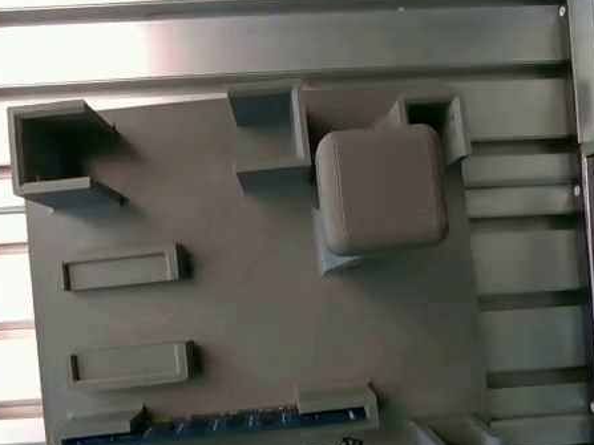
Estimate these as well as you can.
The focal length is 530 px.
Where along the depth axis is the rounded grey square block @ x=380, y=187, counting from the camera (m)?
0.122
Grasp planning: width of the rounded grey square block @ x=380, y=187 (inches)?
1.2
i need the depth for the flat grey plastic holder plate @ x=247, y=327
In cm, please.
25.7
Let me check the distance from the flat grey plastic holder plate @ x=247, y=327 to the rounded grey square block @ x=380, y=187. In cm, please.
15.0
